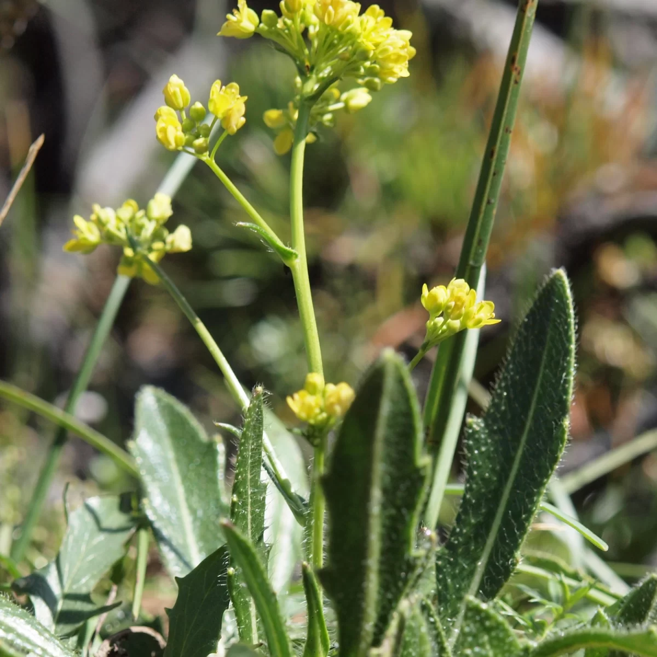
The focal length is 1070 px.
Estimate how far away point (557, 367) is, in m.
0.203
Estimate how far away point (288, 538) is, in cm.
26.3
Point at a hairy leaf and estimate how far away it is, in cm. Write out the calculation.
Location: (512, 454)
Edges: (454, 627), (565, 275)
Size in the image = sqrt((565 - 454)^2 + (627 - 275)^2) = 369 px
Actual size ≈ 7.1 cm
Depth = focal length * actual size / size in the image = 1070 * 7.1 / 369 = 20.6 cm
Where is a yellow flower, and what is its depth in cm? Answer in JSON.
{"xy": [228, 105], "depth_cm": 19.8}
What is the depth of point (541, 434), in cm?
20.4
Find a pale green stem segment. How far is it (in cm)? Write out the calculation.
Location: (306, 324)
Edges: (299, 108), (319, 568)
Size in the image = sqrt((319 - 299)^2 + (568 - 108)^2) = 460 px
Actual size ≈ 8.2 cm
Depth = focal length * actual size / size in the image = 1070 * 8.2 / 460 = 19.1 cm
